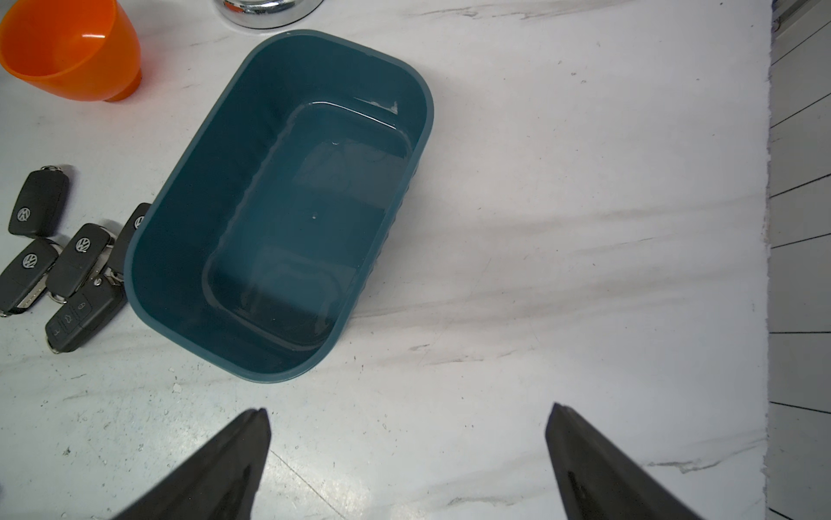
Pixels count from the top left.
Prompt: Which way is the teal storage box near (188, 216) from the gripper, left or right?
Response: left

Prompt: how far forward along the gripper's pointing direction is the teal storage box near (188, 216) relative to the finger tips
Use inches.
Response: 6.4 inches

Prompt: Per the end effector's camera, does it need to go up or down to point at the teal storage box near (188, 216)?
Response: up

